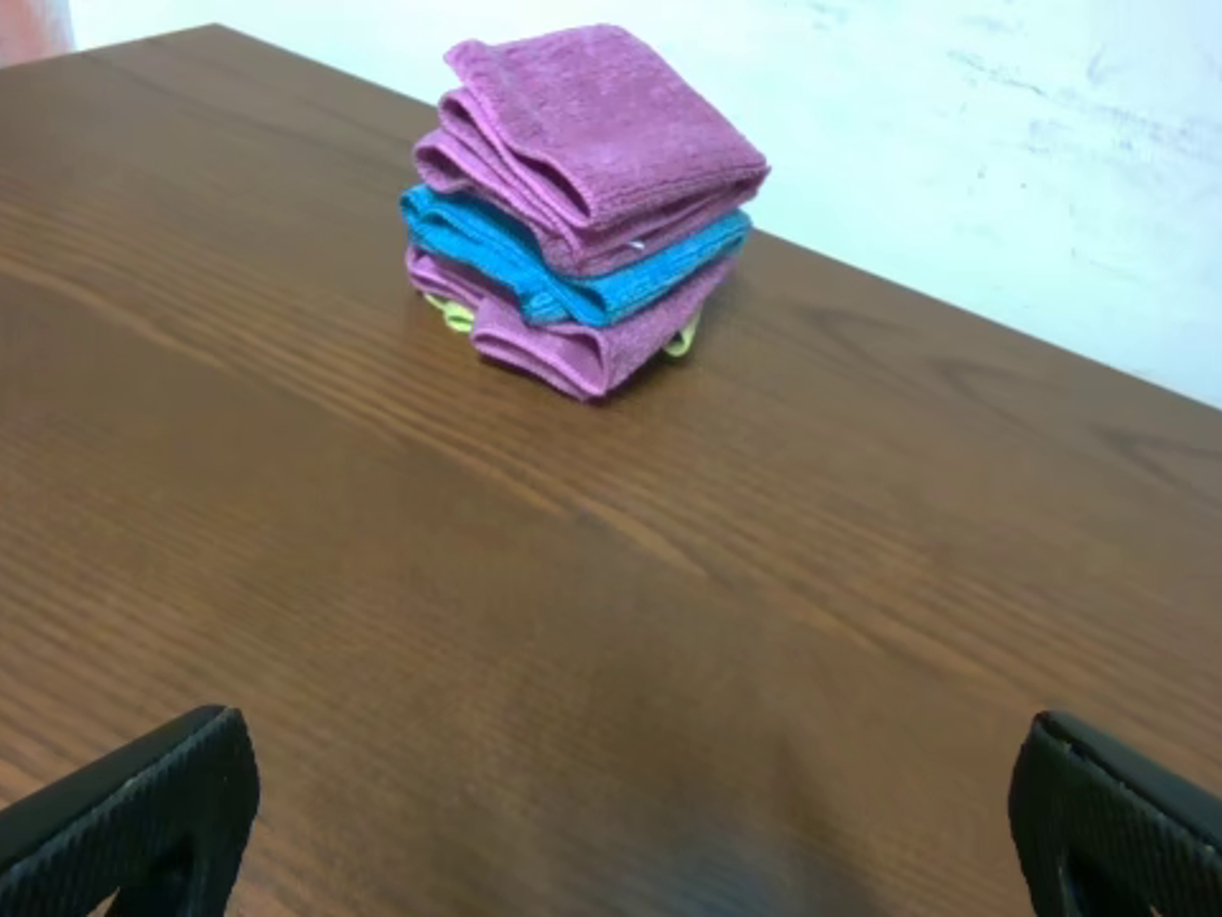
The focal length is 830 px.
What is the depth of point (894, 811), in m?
0.271
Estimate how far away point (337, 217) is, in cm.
47.5
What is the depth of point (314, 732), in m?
0.244
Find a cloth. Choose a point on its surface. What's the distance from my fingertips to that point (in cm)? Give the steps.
Where the fingertips would meet: pixel (619, 753), depth ≈ 9.5 cm
Cloth: pixel (579, 138), depth ≈ 35.2 cm
Ahead = object depth - fingertip depth = 35.2 - 9.5 = 25.7 cm
Right of the fingertips ≈ -2.0 cm
Down from the fingertips ≈ -17.1 cm
Distance = √(ahead² + right² + down²) = √(25.7² + (-2.0)² + (-17.1)²) = 30.9 cm
